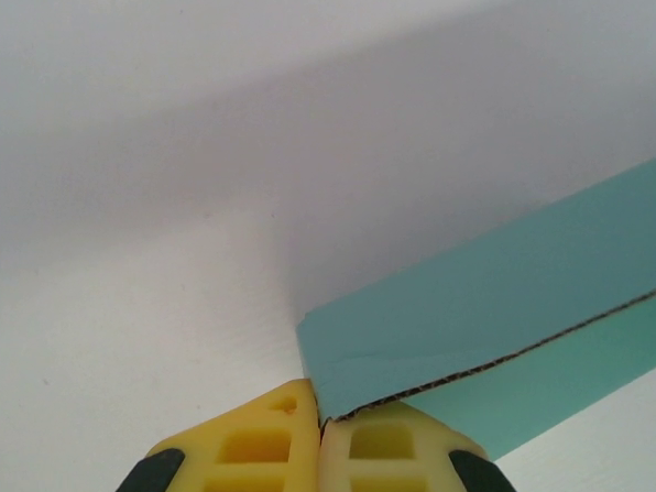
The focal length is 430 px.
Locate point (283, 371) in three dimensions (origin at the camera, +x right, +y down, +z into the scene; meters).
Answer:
(-0.021, 0.059, 0.202)

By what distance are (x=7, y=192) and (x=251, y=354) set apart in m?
0.129

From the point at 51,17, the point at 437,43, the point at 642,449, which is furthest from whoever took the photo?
the point at 642,449

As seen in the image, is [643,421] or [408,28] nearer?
[408,28]

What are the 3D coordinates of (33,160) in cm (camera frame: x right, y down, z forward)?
(-12.9, -3.8, 18.3)

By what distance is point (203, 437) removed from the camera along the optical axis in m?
0.067

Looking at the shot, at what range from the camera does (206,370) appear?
0.197 m

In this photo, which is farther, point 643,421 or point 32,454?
point 643,421

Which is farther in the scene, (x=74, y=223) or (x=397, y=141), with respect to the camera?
(x=397, y=141)

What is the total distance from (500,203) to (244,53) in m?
0.144

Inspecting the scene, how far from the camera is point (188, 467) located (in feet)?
0.194

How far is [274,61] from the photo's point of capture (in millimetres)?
200

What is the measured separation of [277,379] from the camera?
20.2cm

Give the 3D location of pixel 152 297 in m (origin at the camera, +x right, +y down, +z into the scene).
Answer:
(-0.079, 0.023, 0.192)

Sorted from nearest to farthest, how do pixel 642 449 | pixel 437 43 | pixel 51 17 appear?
pixel 51 17
pixel 437 43
pixel 642 449

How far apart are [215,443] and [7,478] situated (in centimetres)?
18.4

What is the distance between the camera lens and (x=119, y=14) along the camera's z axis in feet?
0.615

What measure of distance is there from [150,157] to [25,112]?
5.6 cm

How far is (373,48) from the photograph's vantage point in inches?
8.17

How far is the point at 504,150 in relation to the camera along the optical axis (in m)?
0.220

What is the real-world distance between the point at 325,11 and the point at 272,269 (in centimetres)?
12.5

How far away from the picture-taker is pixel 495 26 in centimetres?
21.8

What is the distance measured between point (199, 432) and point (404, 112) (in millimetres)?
180
